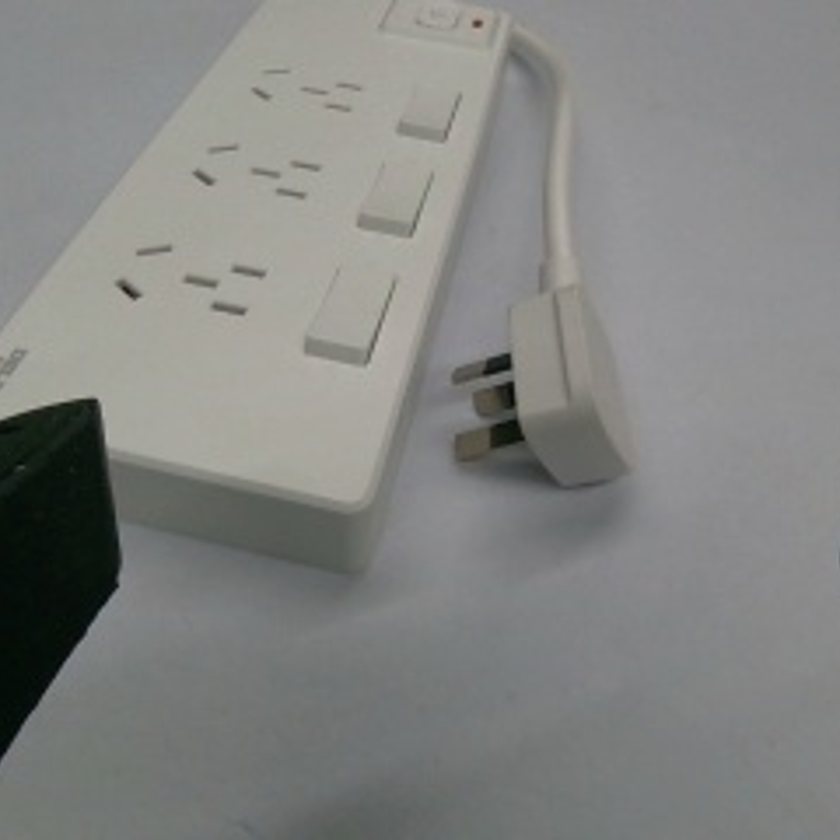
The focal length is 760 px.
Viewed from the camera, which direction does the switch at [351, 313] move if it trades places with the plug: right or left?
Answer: right
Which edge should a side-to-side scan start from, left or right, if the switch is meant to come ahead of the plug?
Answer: left
